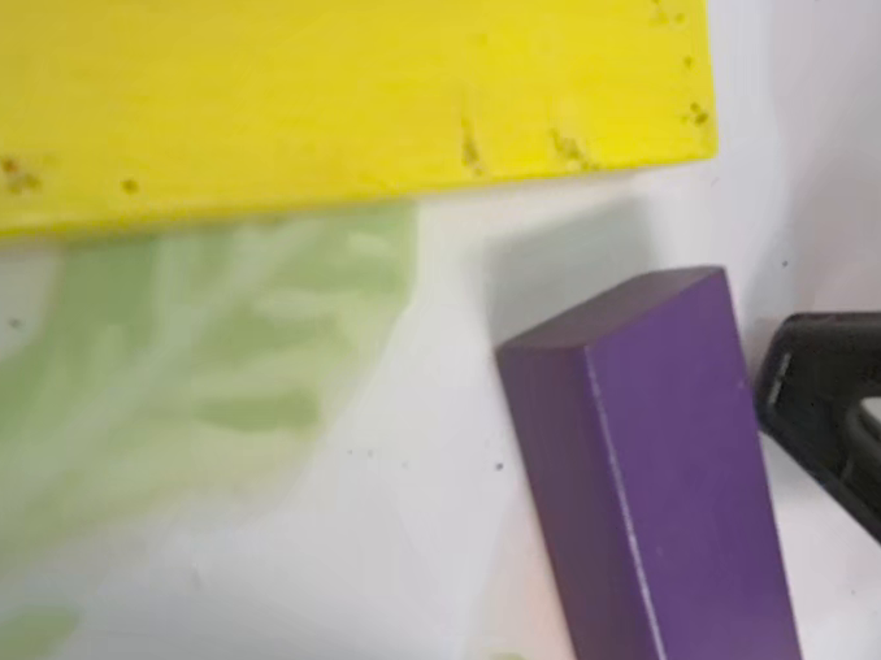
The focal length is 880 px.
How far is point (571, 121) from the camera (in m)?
0.09
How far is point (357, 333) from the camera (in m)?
0.09
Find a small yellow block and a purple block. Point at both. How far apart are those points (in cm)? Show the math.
Small yellow block: pixel (137, 9), depth ≈ 6.4 cm
Purple block: pixel (629, 399), depth ≈ 10.1 cm
Difference across the image ≈ 4.8 cm
Depth difference = 10.1 - 6.4 = 3.7 cm
Straight-line distance = sqrt(difference across the image^2 + depth difference^2) = sqrt(4.8^2 + 3.7^2) = 6.1 cm
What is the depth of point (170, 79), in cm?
6.6
